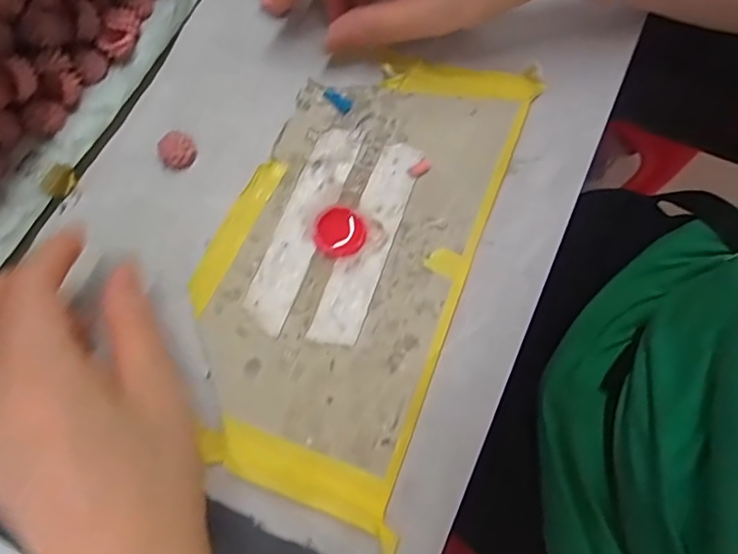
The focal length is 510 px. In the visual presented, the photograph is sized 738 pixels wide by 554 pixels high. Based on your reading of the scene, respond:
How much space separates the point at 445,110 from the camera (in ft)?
0.962

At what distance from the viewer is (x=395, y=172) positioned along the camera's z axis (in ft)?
0.914

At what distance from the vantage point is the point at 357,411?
0.250 meters

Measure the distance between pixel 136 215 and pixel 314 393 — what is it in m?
0.131

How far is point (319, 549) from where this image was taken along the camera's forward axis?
237 mm

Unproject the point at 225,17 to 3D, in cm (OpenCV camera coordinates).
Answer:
(-8.8, -15.9, 29.7)

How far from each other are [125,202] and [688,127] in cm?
64.1

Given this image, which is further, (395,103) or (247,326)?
(395,103)

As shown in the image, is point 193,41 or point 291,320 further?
point 193,41

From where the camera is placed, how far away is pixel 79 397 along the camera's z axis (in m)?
0.176

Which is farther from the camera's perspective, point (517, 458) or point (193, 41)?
point (517, 458)

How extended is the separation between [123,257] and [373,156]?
0.142 meters

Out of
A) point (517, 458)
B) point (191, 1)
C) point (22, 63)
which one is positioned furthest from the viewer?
point (517, 458)

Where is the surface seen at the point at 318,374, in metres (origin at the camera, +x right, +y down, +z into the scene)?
(-0.025, 0.047, 0.252)

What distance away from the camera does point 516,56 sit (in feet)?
1.018

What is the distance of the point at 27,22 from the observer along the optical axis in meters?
0.238

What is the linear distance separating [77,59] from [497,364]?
10.53 inches

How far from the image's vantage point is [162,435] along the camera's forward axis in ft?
0.616

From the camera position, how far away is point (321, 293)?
26.2 cm

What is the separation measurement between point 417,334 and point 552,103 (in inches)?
6.38

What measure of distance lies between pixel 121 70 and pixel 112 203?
0.245 feet

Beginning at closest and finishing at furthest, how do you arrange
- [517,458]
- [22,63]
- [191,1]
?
[22,63]
[191,1]
[517,458]

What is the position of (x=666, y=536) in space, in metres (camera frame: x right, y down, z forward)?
(0.150, 0.131, 0.284)
